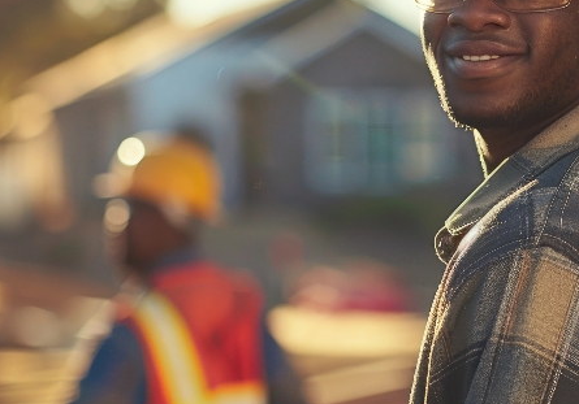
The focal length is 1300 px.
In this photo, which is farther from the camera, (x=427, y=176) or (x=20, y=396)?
(x=427, y=176)

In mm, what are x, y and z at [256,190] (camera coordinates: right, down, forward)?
(-824, -300, 33126)

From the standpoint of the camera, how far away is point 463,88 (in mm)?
2190

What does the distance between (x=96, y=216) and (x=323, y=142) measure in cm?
685

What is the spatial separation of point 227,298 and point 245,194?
30309mm

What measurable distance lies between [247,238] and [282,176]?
619cm

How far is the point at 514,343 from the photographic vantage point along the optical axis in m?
1.77

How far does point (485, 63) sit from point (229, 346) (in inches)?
86.5

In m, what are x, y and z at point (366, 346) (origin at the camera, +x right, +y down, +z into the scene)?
(0.87, 1.64, 14.78)

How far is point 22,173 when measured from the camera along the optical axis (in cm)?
5309

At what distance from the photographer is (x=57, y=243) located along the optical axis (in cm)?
2889

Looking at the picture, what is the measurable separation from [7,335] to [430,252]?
14.2m

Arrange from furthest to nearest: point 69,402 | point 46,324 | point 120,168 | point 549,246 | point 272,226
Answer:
point 272,226
point 46,324
point 120,168
point 69,402
point 549,246

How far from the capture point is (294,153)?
34.2 meters

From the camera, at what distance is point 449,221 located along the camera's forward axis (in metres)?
2.10

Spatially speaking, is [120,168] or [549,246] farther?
[120,168]

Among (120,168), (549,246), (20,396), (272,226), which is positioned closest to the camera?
(549,246)

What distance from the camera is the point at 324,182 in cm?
3423

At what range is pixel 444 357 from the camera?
187 cm

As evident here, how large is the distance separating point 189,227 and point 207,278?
28cm

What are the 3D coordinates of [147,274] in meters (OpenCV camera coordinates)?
(-0.47, 0.24, 4.35)

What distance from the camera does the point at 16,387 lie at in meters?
11.3

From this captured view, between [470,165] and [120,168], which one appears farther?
[470,165]
